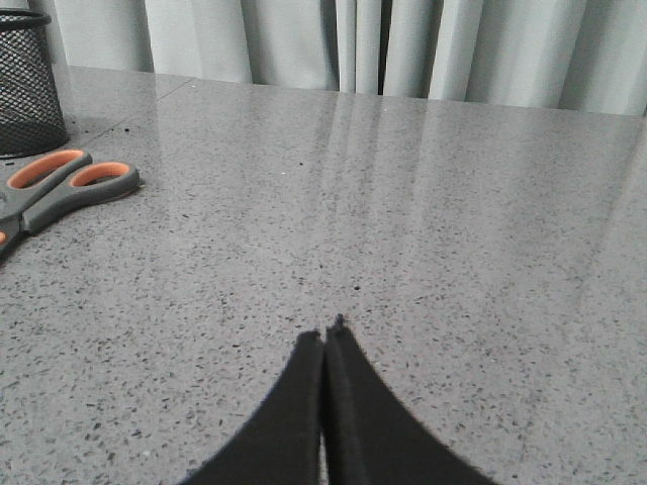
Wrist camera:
Is the separation between point (526, 199) and the camera under 20 centimetres? Answer in JSON.
Answer:
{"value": false}
Say the depth of point (78, 294). In centimetres, please. Answer in JSON.
Answer:
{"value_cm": 24.1}
Say the depth of point (409, 196). In centimetres, please. Answer in JSON.
Answer:
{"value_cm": 36.3}
I want the one farther from the camera, point (146, 357) or point (30, 19). Answer in JSON.
Answer:
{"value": "point (30, 19)"}
From where the camera is, is point (629, 254) the more distant one compared to point (570, 45)? Answer in JSON.
Answer:
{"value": false}
Determine the distance from point (30, 19) to point (146, 357). In centimetres, please. Answer in JSON.
Answer:
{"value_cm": 29.6}
